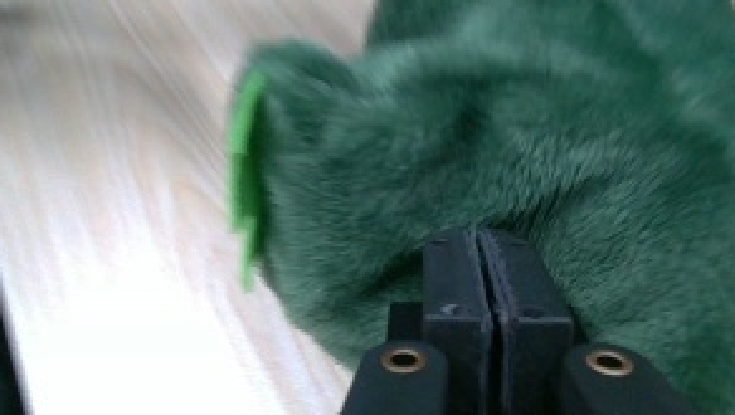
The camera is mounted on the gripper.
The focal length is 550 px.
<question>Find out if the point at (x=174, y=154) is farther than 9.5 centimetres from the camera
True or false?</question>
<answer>true</answer>
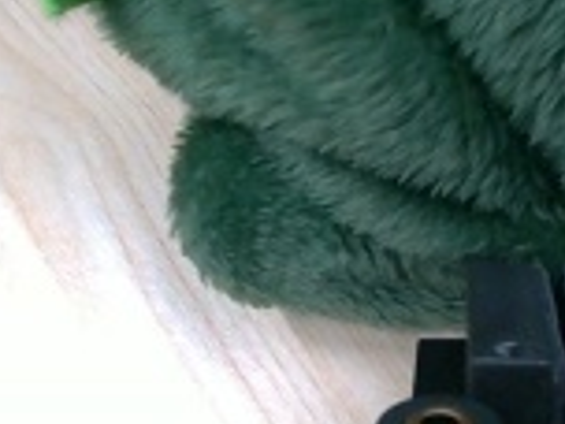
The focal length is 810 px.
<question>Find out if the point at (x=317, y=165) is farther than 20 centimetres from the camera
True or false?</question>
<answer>false</answer>
